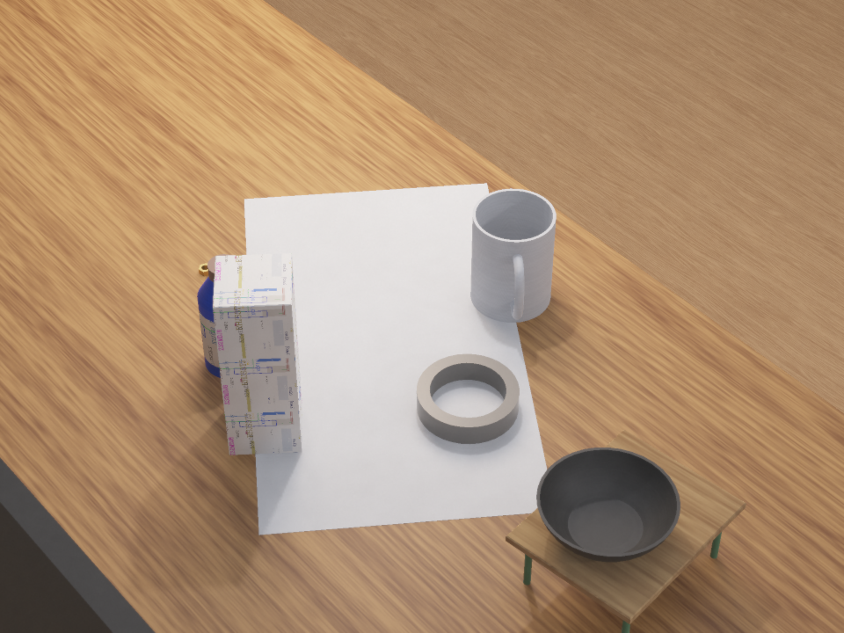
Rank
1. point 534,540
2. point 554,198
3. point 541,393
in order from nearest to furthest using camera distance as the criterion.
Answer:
point 534,540
point 541,393
point 554,198

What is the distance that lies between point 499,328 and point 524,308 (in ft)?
0.110

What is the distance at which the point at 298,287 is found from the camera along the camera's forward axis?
1849 millimetres

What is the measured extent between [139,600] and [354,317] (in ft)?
1.359

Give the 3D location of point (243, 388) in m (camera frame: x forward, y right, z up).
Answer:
(1.608, -0.166, -0.067)

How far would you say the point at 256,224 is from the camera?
6.316 feet

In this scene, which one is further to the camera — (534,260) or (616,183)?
(616,183)

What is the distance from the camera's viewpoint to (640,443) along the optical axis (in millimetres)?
1587

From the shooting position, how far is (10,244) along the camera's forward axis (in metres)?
1.901

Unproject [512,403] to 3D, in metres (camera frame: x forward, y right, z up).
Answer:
(1.687, 0.088, -0.086)

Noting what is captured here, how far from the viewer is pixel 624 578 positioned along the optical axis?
1.472 meters

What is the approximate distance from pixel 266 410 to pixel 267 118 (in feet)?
1.812

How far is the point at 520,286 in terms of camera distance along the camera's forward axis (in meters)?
1.729

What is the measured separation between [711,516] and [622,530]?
84mm

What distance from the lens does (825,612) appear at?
5.026 ft

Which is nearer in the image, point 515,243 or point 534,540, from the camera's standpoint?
point 534,540

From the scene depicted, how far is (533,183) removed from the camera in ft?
9.941
